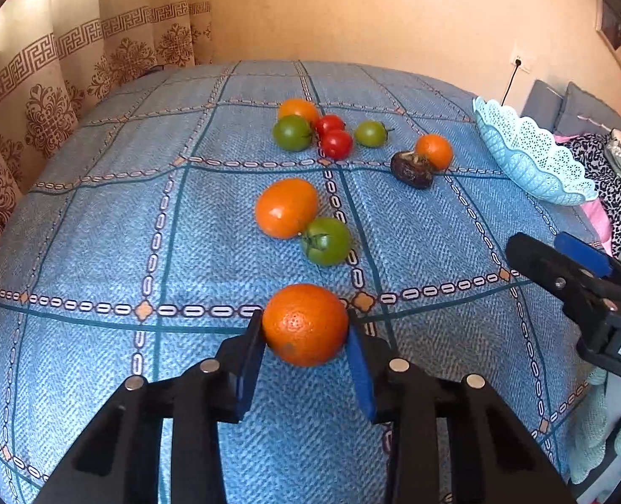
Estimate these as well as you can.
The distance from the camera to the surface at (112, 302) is 4.8 in.
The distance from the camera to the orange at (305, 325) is 3.9 in.
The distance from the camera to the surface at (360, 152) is 9.2 in.
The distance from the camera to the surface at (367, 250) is 6.6 in.
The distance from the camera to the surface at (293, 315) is 4.0 in.
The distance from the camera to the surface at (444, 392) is 2.5 in.
